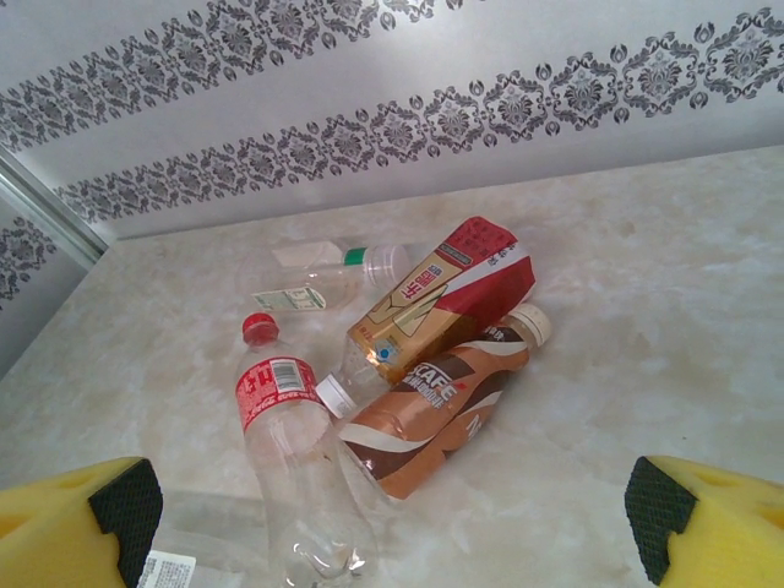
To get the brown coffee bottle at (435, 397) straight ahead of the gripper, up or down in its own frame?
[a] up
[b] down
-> [b] down
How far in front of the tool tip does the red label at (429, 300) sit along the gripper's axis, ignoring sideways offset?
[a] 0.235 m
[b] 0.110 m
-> [a] 0.235 m
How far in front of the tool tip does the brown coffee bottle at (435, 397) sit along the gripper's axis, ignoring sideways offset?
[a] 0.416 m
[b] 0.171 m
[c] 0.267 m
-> [b] 0.171 m
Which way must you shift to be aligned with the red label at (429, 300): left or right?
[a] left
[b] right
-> [b] right
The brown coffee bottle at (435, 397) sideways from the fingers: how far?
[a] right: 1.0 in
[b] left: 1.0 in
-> [a] right: 1.0 in
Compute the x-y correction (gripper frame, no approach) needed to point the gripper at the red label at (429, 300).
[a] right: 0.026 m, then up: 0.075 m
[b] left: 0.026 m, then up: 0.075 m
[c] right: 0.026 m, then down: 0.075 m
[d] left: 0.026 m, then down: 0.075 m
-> [c] right: 0.026 m, then down: 0.075 m
